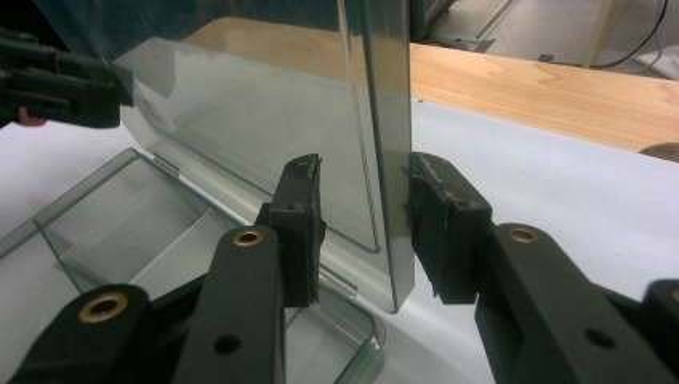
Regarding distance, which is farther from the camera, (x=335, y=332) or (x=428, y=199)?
(x=335, y=332)

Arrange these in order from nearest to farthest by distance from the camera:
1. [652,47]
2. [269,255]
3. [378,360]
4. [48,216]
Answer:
[269,255], [378,360], [48,216], [652,47]

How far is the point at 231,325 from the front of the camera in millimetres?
51

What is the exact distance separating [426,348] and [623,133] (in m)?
0.188

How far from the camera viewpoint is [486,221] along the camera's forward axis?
0.075m

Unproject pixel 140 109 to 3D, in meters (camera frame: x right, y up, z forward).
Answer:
(-0.119, 0.050, 0.208)

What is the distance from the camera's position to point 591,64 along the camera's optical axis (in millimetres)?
1201

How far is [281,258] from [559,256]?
5.5cm

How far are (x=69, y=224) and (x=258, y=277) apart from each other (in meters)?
0.205

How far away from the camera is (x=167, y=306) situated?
0.215 ft

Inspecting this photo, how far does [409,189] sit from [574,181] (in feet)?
0.424

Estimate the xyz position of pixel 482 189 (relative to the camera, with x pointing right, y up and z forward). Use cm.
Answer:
(7.8, 0.2, 18.6)

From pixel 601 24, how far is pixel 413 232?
1.465m

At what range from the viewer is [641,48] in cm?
115.5

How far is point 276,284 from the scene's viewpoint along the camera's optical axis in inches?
2.36

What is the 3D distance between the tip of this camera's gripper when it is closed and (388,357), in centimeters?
7.1

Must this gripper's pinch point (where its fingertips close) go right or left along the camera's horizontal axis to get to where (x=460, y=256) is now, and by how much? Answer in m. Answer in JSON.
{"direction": "right", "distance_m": 0.018}

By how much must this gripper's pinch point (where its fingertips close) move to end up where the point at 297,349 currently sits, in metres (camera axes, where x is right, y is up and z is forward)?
(-0.027, -0.062, 0.042)

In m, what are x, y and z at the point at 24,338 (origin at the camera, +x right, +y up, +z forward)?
(-0.151, -0.070, 0.167)

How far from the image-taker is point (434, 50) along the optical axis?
32.4 cm

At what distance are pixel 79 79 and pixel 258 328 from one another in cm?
22.2

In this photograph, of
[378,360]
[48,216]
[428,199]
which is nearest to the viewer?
[428,199]

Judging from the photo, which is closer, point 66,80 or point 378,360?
point 378,360

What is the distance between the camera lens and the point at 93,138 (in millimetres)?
325

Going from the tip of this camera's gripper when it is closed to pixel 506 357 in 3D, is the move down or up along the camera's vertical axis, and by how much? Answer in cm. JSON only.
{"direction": "down", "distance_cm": 2.2}

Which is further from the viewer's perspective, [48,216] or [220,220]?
[48,216]

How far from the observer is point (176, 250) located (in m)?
0.158
